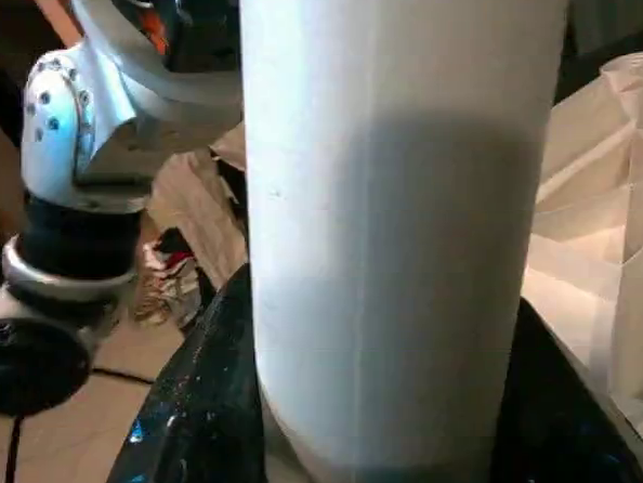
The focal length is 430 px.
| which farther the tube at (397, 257) vs the spot at pixel (608, 82) | spot at pixel (608, 82) |
| more distant of the spot at pixel (30, 296) / the spot at pixel (309, 363) | spot at pixel (30, 296) |
| the spot at pixel (271, 263) → the spot at pixel (608, 82) length (meters) | 0.512 |
| estimated 3D distance, the tube at (397, 257) to the spot at pixel (247, 449) (meters) | 0.041 |
| depth of the spot at pixel (247, 449) (meters) | 0.068 |
| d(the spot at pixel (69, 359), the spot at pixel (127, 78)) (meters) | 0.184 |
| proximity winner the spot at pixel (127, 78) vs the spot at pixel (69, 359) | spot at pixel (127, 78) |
| Euclidean distance the spot at pixel (30, 296) to the spot at pixel (309, 363) (meters) | 0.270 |
